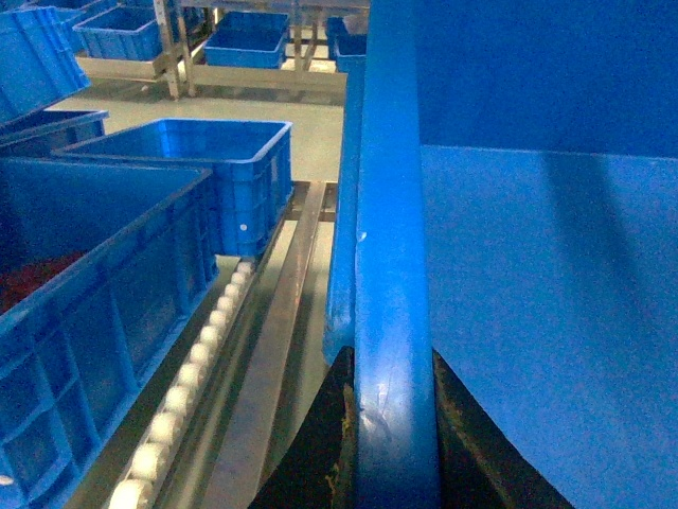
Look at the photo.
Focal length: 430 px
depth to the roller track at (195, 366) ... 47.9 cm.
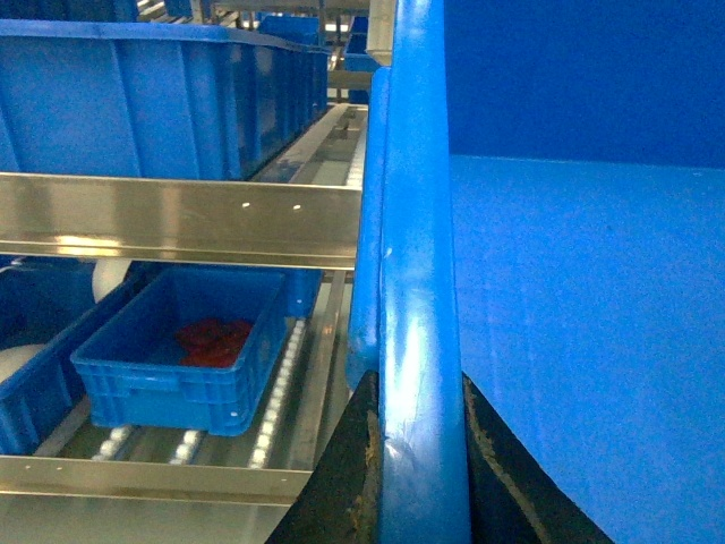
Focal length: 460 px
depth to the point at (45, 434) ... 84.3 cm.
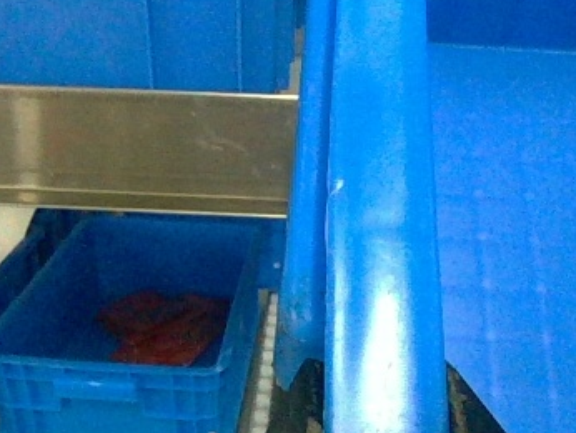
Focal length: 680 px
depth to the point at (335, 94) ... 10.9 cm.
